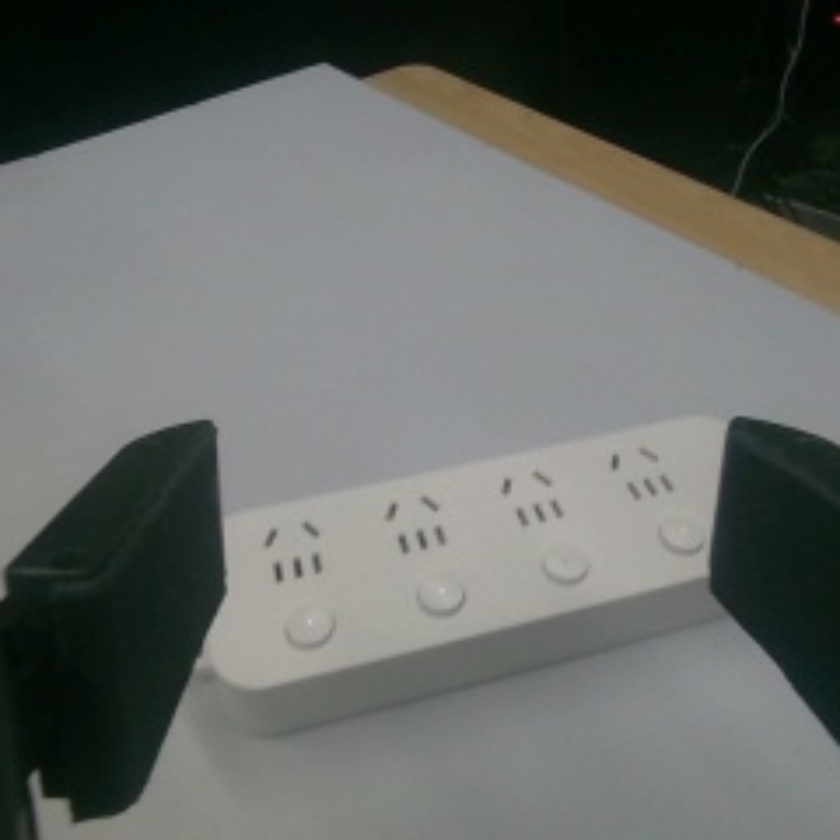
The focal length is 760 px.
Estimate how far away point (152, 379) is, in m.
0.358
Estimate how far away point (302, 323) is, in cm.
38.7
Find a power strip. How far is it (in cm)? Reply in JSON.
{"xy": [421, 586], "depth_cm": 23.9}
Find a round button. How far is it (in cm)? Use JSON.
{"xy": [313, 621], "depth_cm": 23.1}
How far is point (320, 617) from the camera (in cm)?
23.2
